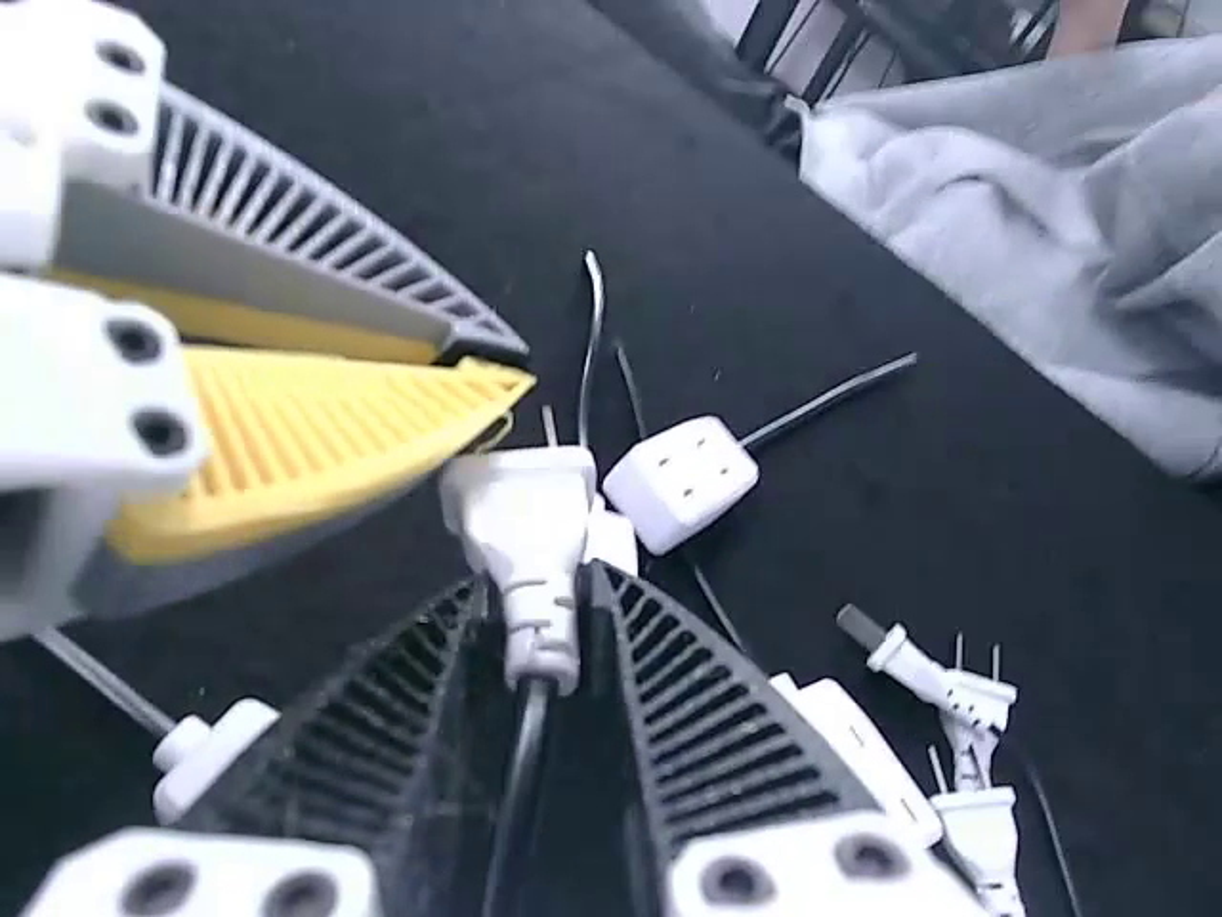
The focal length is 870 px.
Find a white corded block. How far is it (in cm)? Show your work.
Position in the image: (676, 482)
Edge pixels: (647, 437), (712, 520)
Size in the image = √((712 − 647)² + (520 − 437)²) = 105 px
Physical size ≈ 3.3 cm
Distance = focal length × physical size ÷ size in the image = 870 × 3.3 ÷ 105 = 27.3 cm
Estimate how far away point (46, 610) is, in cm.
9.1
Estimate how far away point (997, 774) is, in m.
0.269
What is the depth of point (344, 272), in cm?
13.1
